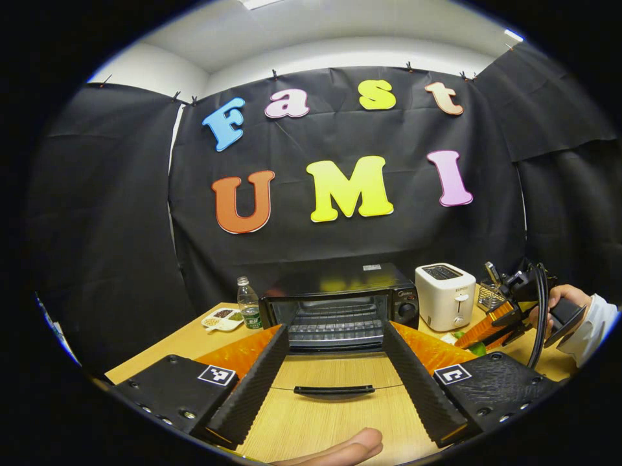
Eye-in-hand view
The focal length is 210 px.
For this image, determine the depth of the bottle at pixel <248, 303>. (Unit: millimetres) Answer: Looks like 480 mm.
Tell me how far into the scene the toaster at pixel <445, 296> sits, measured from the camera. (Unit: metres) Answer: It's about 0.370 m away.
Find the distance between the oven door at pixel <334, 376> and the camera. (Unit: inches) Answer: 12.8 in, roughly.
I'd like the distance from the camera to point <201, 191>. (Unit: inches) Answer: The depth is 33.9 in.
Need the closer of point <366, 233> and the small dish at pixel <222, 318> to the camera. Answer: the small dish at pixel <222, 318>
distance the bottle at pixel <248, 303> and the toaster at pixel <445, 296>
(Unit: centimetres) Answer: The distance is about 47.1 cm.
